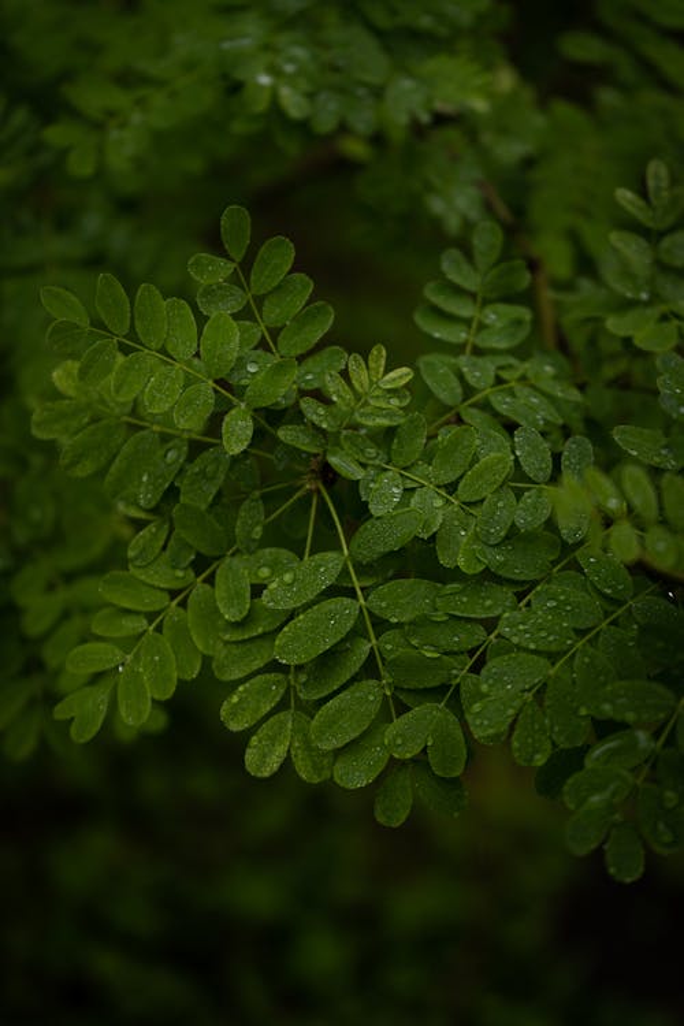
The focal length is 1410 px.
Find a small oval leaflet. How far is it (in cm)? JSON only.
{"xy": [316, 629], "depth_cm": 33.9}
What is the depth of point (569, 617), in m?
0.336
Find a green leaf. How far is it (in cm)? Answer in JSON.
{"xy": [632, 702], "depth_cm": 32.2}
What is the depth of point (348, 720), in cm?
33.9
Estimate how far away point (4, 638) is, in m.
0.446
